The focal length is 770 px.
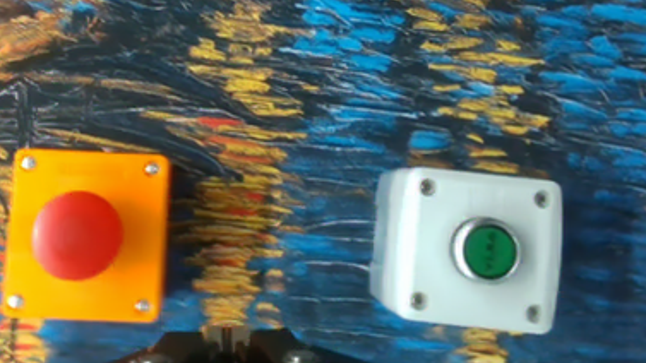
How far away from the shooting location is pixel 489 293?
36.9 centimetres

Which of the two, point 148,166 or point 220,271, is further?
point 220,271

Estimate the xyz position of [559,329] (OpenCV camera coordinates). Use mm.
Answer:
(128, 80, 449)

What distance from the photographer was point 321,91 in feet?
1.431

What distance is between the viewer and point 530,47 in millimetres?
451

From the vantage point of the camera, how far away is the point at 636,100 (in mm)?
458

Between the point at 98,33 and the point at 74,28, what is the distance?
0.014 metres

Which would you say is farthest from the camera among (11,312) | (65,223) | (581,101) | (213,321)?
(581,101)

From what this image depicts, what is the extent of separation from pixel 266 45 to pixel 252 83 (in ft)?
0.075

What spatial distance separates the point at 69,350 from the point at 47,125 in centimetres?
12.3

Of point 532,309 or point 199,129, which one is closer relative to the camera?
point 532,309

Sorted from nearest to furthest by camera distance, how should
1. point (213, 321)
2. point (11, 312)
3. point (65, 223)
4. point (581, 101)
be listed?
point (65, 223)
point (11, 312)
point (213, 321)
point (581, 101)

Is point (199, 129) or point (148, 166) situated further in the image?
point (199, 129)

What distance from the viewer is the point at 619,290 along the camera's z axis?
1.488ft

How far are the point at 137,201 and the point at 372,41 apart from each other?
6.57 inches

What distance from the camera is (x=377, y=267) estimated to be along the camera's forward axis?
0.412m

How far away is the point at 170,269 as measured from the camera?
423 mm

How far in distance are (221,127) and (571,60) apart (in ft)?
0.661

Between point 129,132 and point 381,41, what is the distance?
0.151 metres

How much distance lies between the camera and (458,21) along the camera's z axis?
1.464 feet

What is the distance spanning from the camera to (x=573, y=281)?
1.478 ft

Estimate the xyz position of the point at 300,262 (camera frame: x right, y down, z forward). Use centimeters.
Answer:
(-1.3, 4.5, 43.2)

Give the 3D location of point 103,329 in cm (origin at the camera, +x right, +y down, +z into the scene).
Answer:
(-11.9, 8.1, 41.8)
